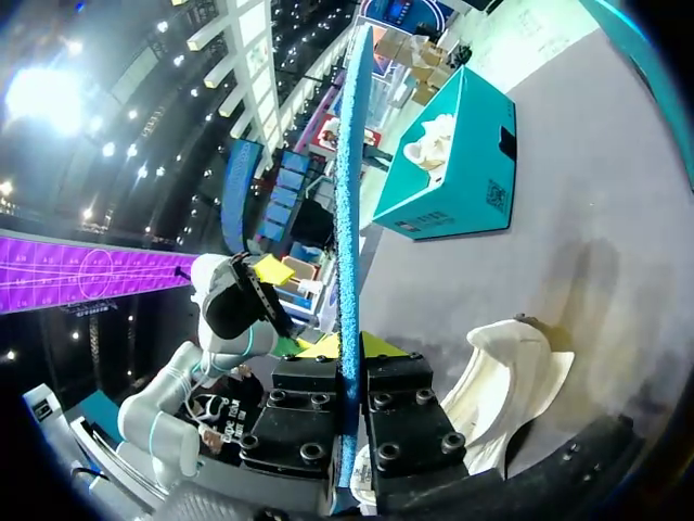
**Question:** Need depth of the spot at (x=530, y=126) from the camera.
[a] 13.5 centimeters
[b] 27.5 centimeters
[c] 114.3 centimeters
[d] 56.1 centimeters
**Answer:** [b] 27.5 centimeters

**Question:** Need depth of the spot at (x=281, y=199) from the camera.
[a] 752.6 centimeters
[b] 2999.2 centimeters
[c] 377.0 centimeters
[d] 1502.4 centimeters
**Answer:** [a] 752.6 centimeters

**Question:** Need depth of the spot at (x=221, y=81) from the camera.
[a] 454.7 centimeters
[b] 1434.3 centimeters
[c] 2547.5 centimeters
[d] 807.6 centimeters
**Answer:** [a] 454.7 centimeters

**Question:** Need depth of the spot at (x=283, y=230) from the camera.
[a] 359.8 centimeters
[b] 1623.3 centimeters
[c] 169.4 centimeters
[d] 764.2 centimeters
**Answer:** [d] 764.2 centimeters

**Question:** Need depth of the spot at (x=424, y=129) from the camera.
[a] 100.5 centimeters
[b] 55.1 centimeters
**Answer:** [b] 55.1 centimeters

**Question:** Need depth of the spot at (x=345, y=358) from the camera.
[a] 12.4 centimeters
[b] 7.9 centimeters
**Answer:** [b] 7.9 centimeters

